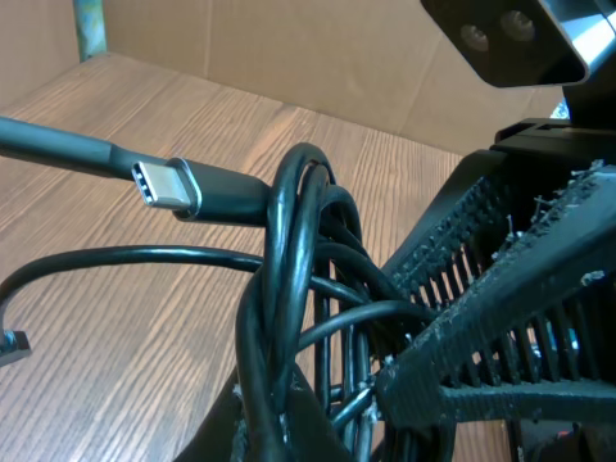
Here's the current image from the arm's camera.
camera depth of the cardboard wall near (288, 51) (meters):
0.725
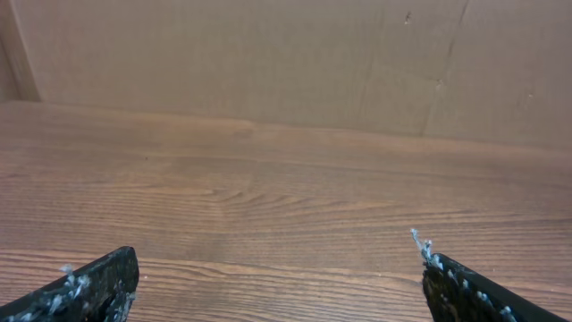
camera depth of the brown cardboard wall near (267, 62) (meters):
0.569
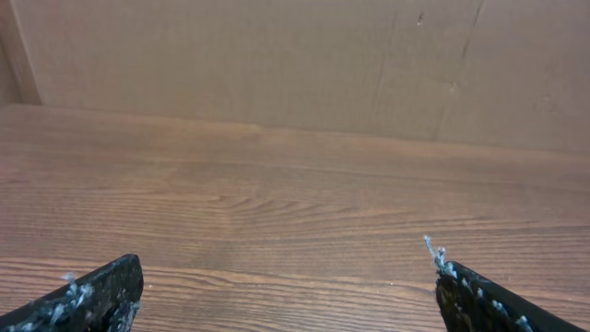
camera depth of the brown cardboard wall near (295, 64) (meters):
0.569
